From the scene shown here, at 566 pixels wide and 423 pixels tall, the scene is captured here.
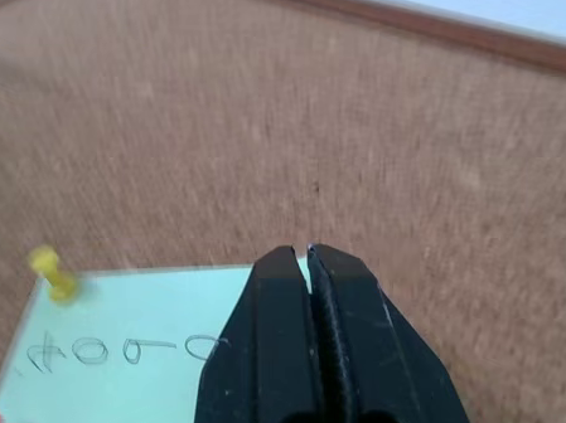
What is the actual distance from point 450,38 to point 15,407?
0.197 metres

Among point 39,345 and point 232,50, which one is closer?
point 39,345

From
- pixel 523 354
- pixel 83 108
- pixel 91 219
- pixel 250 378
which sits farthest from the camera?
pixel 83 108

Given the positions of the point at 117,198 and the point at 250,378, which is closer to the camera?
the point at 250,378

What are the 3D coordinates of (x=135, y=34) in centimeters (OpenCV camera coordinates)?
(-7.1, -8.5, 23.5)

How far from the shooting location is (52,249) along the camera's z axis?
0.494 ft

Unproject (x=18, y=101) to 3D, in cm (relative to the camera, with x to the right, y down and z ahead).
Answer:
(-11.4, -4.8, 20.7)

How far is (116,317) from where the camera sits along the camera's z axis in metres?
0.133

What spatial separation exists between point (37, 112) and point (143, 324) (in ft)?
0.387

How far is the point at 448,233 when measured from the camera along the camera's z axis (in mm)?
141

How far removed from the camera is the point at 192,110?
0.624 feet

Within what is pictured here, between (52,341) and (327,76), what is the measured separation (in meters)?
0.136

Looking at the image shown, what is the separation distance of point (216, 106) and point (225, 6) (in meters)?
0.080

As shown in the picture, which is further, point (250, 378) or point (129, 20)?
point (129, 20)

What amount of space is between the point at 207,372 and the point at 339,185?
3.88 inches

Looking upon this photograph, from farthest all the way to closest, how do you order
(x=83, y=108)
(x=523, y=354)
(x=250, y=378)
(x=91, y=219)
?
(x=83, y=108), (x=91, y=219), (x=523, y=354), (x=250, y=378)

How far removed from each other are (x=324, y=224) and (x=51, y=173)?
10.1 centimetres

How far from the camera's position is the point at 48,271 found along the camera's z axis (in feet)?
0.443

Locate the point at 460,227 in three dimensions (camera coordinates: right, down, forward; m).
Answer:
(0.050, 0.004, 0.142)

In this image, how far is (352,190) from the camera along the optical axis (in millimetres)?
156

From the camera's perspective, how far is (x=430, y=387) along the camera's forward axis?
2.52 inches

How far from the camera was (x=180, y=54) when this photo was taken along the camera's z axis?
0.715 ft

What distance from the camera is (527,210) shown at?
144 millimetres
